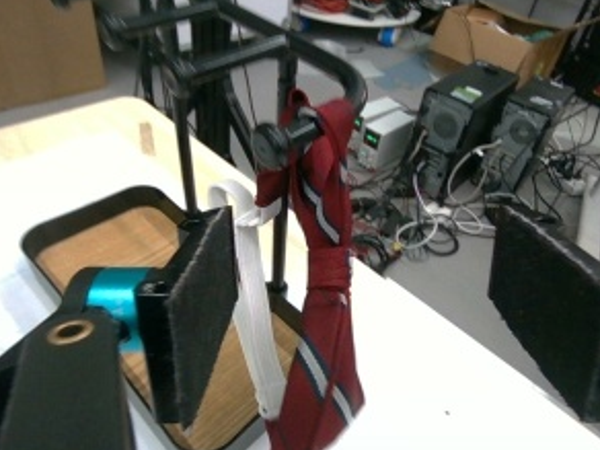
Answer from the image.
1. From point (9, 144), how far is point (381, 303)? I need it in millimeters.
Close to 392 mm.
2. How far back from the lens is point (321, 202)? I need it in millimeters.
Roughly 160 mm from the viewpoint.
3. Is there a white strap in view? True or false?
true
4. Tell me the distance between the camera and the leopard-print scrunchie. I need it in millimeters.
There isn't a leopard-print scrunchie in this view.
